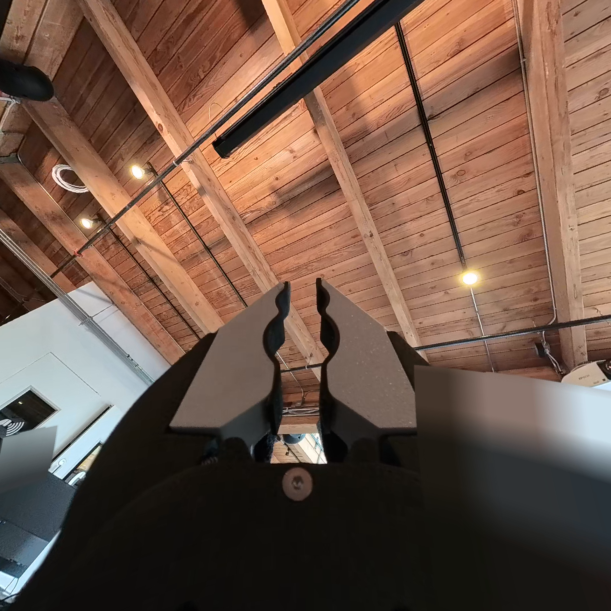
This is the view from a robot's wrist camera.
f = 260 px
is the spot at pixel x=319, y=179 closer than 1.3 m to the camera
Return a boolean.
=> False
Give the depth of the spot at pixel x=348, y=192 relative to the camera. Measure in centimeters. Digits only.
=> 201.9
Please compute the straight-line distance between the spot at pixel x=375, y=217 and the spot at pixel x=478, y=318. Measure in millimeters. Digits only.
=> 1426
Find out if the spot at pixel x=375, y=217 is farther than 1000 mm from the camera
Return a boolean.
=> True
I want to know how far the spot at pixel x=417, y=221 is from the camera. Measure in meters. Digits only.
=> 2.245
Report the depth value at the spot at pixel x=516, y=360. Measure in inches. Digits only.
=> 104.9
